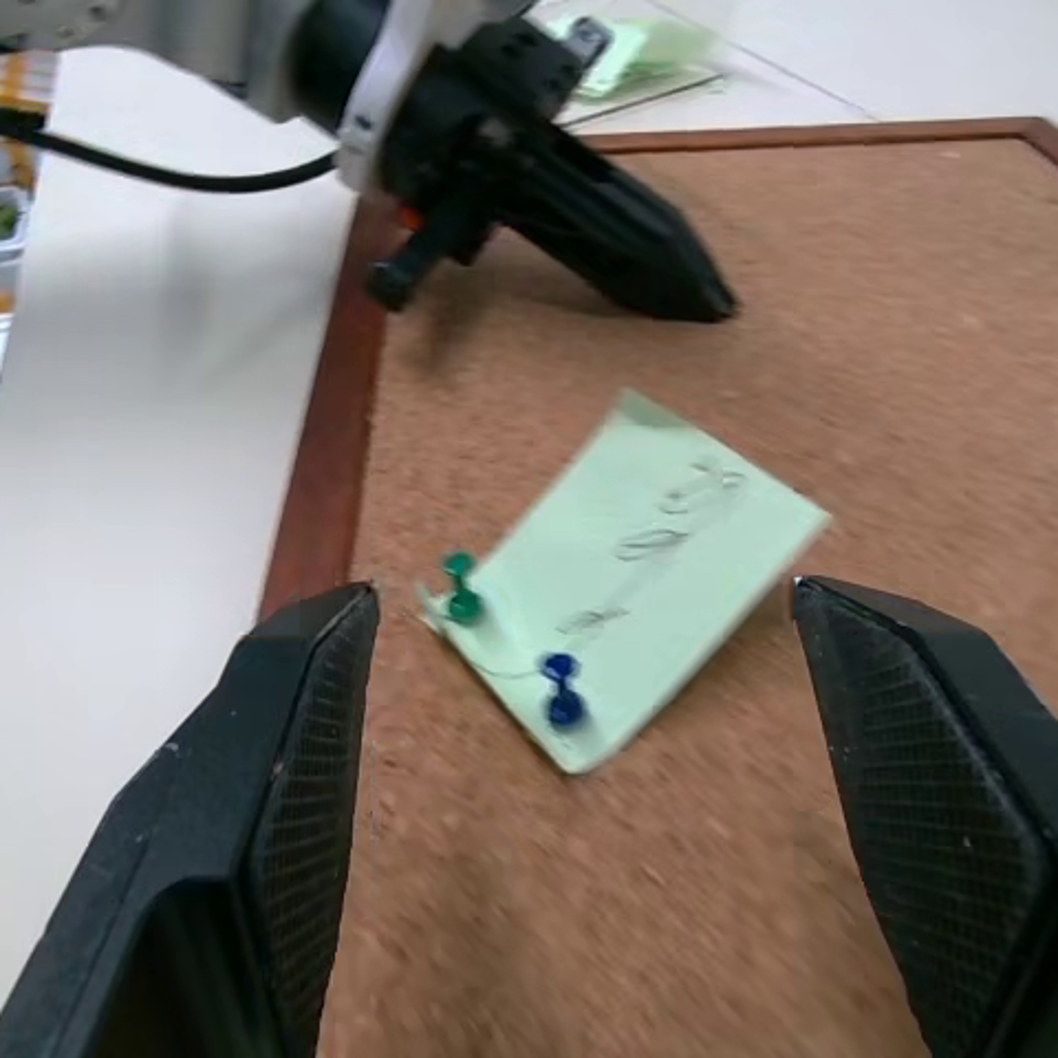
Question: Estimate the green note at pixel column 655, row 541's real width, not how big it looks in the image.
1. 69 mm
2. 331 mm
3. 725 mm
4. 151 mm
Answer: 1. 69 mm

